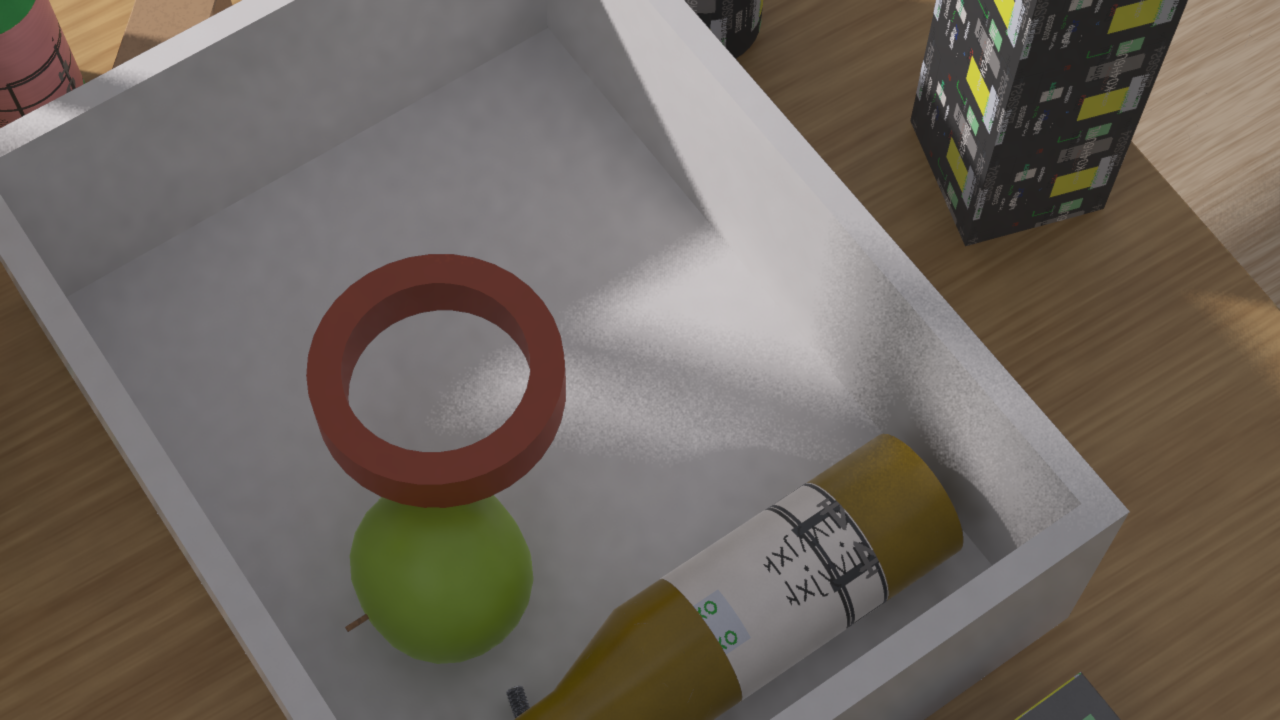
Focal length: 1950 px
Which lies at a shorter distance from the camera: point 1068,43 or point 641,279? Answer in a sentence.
It looks like point 1068,43 is nearer.
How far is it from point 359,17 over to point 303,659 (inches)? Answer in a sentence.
It comes to 11.3 in.
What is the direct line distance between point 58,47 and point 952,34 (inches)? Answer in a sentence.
I'd say 16.2 in.
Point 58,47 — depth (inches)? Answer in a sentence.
That's 35.9 in.
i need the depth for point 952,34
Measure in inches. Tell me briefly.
34.0 in, roughly.
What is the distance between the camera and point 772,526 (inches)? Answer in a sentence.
I'd estimate 31.5 in.
